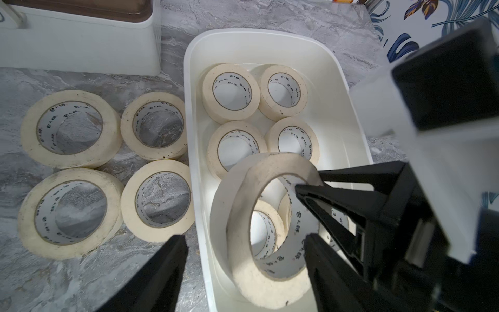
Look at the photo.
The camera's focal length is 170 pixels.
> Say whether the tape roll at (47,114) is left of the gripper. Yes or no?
Yes.
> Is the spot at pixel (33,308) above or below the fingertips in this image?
Below.
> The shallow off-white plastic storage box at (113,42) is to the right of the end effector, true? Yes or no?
No.
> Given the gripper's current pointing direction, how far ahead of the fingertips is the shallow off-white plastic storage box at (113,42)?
About 22.7 cm.
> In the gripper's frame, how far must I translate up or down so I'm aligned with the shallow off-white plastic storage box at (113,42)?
Up 9.9 cm.
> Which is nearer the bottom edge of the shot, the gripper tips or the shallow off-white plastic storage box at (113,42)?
The gripper tips.
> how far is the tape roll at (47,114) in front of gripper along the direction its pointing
About 19.0 cm.
